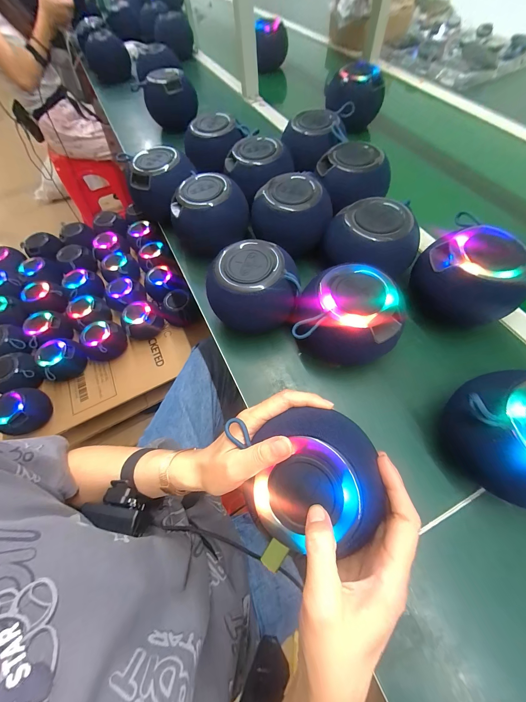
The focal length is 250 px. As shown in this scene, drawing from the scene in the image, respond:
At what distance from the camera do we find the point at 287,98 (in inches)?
39.58

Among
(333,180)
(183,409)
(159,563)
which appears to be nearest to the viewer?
(159,563)

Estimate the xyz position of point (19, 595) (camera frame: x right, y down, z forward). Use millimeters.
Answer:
(-162, 163, 169)

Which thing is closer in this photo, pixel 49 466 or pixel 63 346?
pixel 49 466

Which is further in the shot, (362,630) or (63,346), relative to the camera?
(63,346)

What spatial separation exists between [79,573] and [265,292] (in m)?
0.327

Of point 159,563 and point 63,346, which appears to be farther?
point 63,346

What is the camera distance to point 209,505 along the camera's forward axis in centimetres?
40.8

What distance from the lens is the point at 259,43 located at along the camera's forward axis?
2.553ft

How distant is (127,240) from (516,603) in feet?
4.464

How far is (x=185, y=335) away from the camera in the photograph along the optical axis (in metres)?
0.880

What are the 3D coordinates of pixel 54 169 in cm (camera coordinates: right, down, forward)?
(-107.5, -93.7, 130.3)

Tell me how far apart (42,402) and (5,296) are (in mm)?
441

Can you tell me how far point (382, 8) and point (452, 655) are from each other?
4.780 feet

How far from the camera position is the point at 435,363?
0.364m

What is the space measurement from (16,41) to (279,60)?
3.275 feet

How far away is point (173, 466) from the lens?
10.84 inches

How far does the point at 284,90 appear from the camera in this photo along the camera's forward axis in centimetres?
97.8

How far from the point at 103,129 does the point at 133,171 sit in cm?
128.7

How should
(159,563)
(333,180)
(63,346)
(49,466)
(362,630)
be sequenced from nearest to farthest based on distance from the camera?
1. (362,630)
2. (159,563)
3. (49,466)
4. (333,180)
5. (63,346)

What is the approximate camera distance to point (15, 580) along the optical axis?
172 mm

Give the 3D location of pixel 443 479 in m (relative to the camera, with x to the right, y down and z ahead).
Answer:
(0.211, 0.150, 0.295)

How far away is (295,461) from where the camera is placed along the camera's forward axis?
0.708 ft
